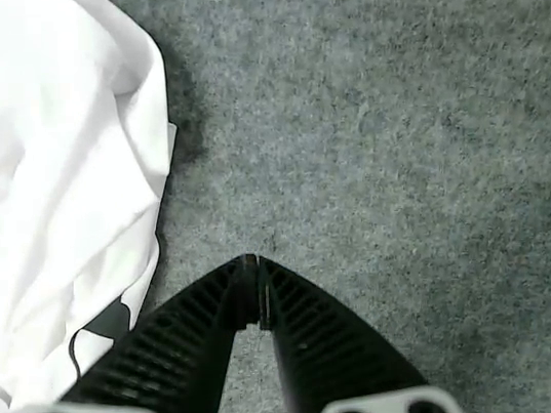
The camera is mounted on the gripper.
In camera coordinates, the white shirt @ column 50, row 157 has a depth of 17.2 centimeters.
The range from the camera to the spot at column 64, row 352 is 21.5 centimeters.
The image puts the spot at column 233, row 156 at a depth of 21.0 centimeters.
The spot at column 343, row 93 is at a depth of 20.1 centimeters.
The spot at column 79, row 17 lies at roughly 15.7 centimeters from the camera.
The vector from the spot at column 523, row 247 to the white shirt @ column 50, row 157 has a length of 21.1 centimeters.
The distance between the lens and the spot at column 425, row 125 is 20.6 centimeters.
